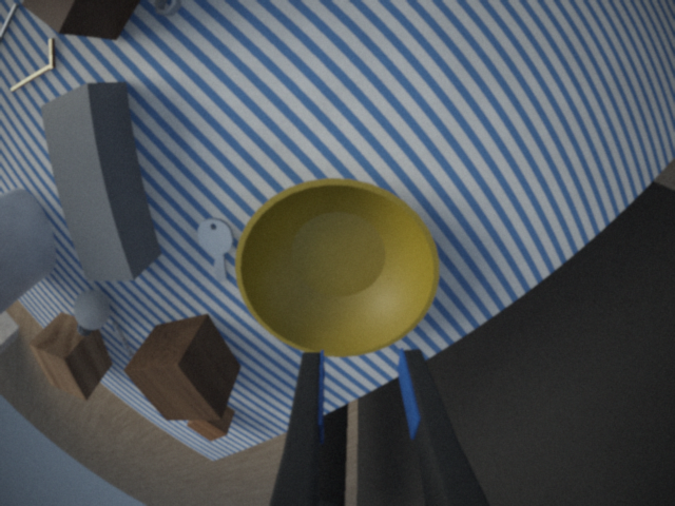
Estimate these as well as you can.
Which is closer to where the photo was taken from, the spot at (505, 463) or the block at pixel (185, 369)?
Going with the block at pixel (185, 369).
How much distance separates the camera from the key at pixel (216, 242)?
Somewhere near 18.3 cm.
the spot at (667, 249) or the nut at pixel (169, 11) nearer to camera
That would be the nut at pixel (169, 11).
